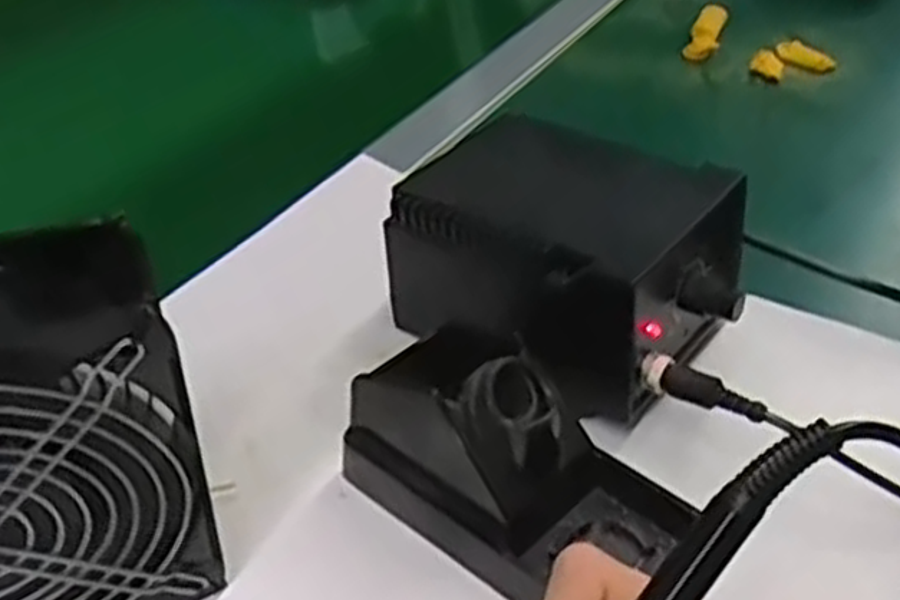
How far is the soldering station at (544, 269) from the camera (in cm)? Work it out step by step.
Endpoints: (384, 223), (736, 314)
Real size ≈ 18.1 cm
Size in pixels = √((736 - 384)² + (314 - 223)²) = 364 px
Focal length ≈ 1020 px
Distance from the camera = focal length × real size / size in pixels = 1020 × 18.1 / 364 = 50.7 cm
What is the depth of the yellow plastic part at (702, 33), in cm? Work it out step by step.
Endpoints: (717, 3), (694, 63)
Real size ≈ 5.2 cm
Size in pixels = √((717 - 694)² + (63 - 3)²) = 64 px
Distance from the camera = focal length × real size / size in pixels = 1020 × 5.2 / 64 = 82.9 cm
